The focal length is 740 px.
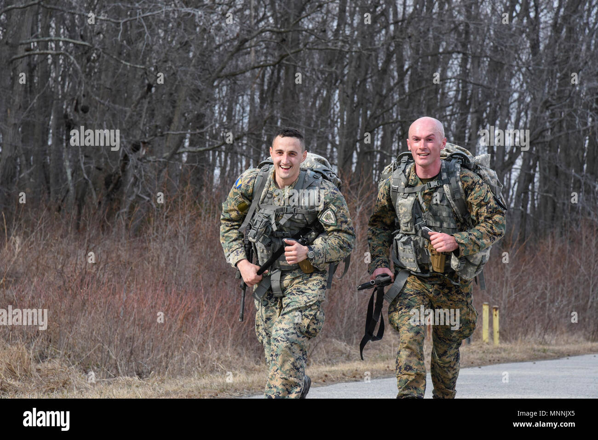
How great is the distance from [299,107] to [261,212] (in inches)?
643

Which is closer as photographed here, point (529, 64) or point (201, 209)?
point (201, 209)

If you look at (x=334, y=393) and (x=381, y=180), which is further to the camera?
(x=334, y=393)

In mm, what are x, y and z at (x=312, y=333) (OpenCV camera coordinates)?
(94, 786, 5141)

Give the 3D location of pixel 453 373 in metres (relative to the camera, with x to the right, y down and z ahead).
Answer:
(1.18, 1.17, 5.69)

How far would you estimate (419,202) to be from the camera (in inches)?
219

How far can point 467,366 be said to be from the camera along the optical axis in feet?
37.8

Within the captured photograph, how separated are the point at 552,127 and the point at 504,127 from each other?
5.49ft

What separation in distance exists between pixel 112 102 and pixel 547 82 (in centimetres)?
1359

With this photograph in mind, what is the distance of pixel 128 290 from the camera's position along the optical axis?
1042 cm

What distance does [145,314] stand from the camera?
9273 mm

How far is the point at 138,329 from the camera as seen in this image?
29.6 feet

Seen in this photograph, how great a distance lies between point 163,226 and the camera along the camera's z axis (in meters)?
12.8

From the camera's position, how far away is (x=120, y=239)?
43.1 feet

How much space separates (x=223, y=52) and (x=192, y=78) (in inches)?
81.7

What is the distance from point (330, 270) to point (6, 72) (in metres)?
14.0

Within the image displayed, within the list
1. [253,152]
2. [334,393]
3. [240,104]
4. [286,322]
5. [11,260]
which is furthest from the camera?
[240,104]

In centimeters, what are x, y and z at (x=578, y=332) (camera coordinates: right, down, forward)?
(662, 266, 1758)

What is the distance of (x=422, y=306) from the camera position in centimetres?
543

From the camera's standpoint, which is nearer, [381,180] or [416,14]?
[381,180]

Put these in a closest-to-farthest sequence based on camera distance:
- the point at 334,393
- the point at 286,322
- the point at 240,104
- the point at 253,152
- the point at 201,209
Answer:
1. the point at 286,322
2. the point at 334,393
3. the point at 201,209
4. the point at 253,152
5. the point at 240,104

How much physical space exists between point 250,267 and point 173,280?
677cm

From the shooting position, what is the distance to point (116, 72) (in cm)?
1956
